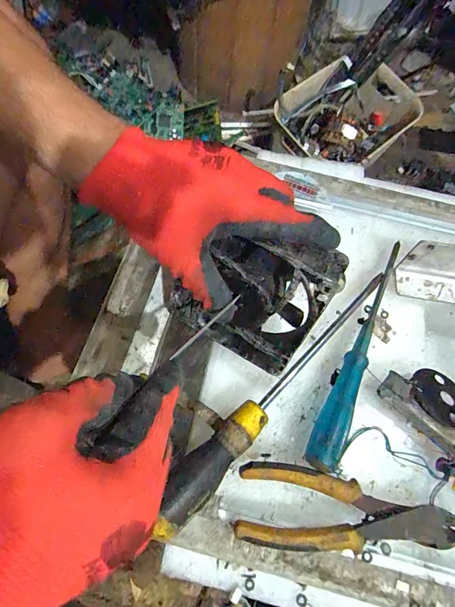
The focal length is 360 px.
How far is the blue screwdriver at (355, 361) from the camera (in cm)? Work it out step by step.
Edge pixels: (399, 242), (322, 472)
Actual size across the view ≈ 22.9 cm
Size in pixels = √((399 - 322)² + (472 - 242)²) = 243 px
Distance = focal length × actual size / size in pixels = 360 × 22.9 / 243 = 33.9 cm
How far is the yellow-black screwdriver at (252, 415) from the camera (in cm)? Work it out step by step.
Edge pixels: (378, 274), (167, 540)
Actual size across the view ≈ 29.5 cm
Size in pixels = √((378 - 167)² + (540 - 274)²) = 340 px
Distance = focal length × actual size / size in pixels = 360 × 29.5 / 340 = 31.2 cm
